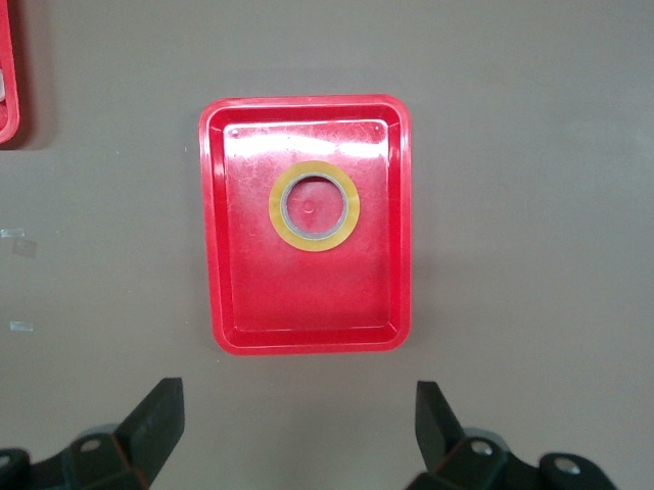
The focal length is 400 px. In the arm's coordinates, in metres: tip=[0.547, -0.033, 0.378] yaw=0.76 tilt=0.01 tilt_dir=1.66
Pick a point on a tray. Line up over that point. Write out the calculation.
Tray: pixel (307, 306)
Spot straight below the gripper: (316, 261)
Offset right in the image ≈ -0.015 m
Offset up in the image ≈ -0.063 m
Image right, in the arm's axes = (cos(yaw), sin(yaw)) = (cos(0.76), sin(0.76)) = (0.725, 0.689)
Image up, in the arm's axes = (-sin(yaw), cos(yaw)) = (-0.689, 0.725)
Move = offset right × image right + offset up × image up = -0.015 × (0.725, 0.689) + (-0.063) × (-0.689, 0.725) = (0.033, -0.056) m
New position = tip + move = (0.547, -0.033) + (0.033, -0.056) = (0.580, -0.089) m
Distance to move = √(0.033² + (-0.056)²) = 0.065 m
Already lined up (within 0.02 m)? 0.065 ≥ 0.02, so no
